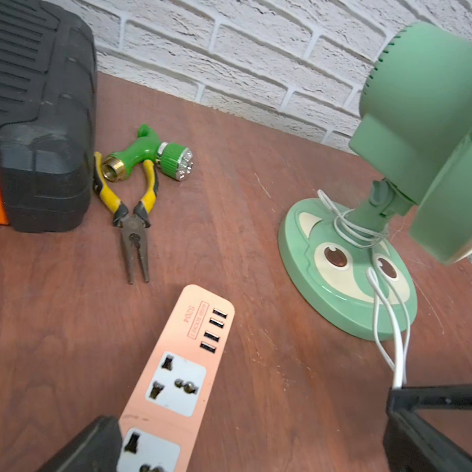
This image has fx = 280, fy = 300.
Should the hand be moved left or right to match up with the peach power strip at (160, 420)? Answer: left
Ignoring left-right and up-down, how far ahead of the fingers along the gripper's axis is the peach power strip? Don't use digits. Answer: five centimetres
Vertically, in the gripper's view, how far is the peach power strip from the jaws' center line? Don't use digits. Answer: down seven centimetres
